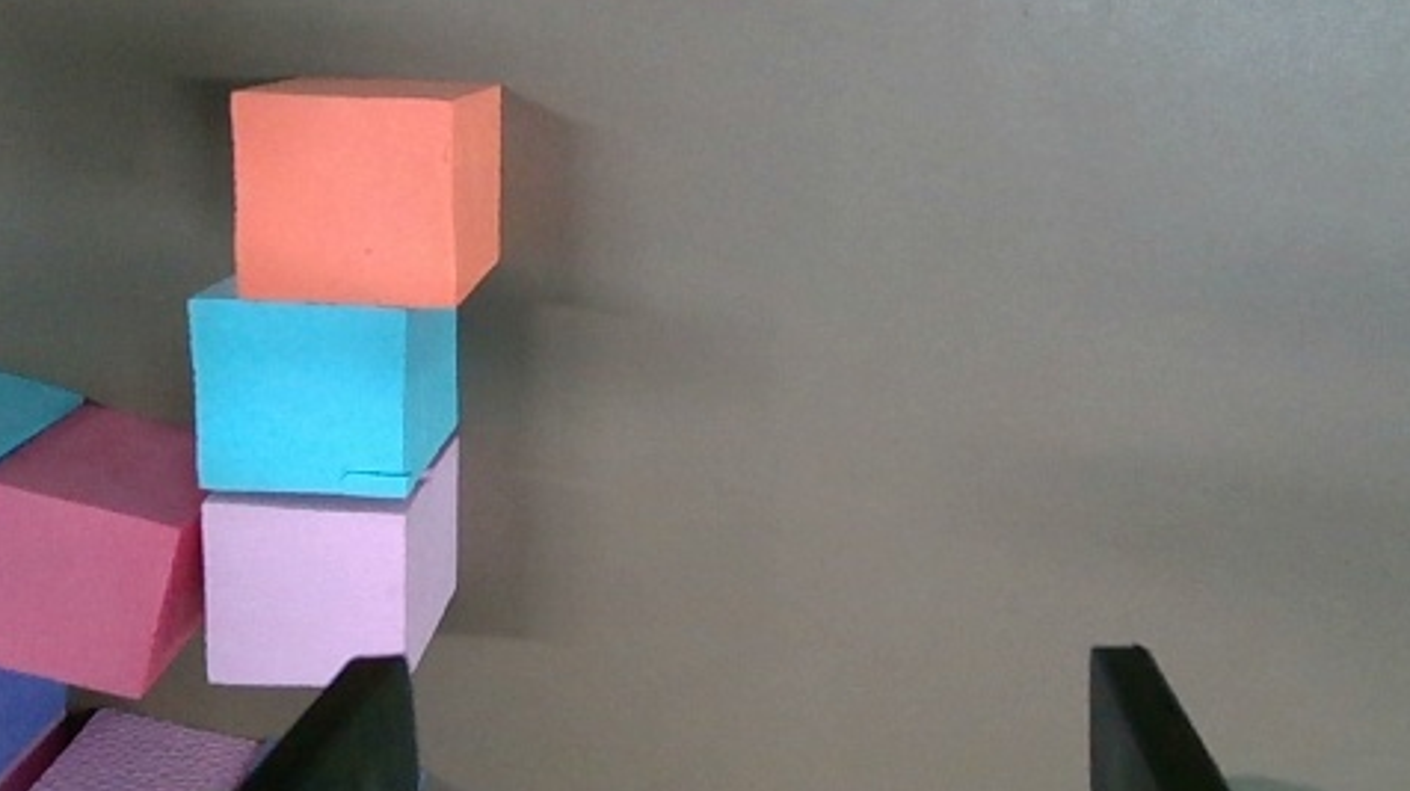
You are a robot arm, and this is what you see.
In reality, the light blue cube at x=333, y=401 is 7.8 centimetres wide.
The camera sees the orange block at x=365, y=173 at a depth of 31.8 centimetres.
